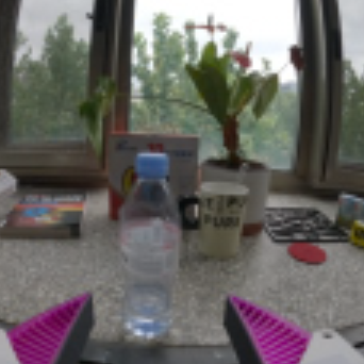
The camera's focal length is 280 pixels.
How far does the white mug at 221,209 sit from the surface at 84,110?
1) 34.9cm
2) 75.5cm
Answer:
1)
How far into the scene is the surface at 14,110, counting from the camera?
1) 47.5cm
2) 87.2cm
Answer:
2)
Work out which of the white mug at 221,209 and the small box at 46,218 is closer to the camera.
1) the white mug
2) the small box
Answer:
1)
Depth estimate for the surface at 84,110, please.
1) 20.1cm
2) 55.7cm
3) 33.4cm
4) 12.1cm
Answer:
2)
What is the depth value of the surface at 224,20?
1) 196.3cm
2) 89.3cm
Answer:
2)
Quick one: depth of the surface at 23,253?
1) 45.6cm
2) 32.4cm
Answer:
1)
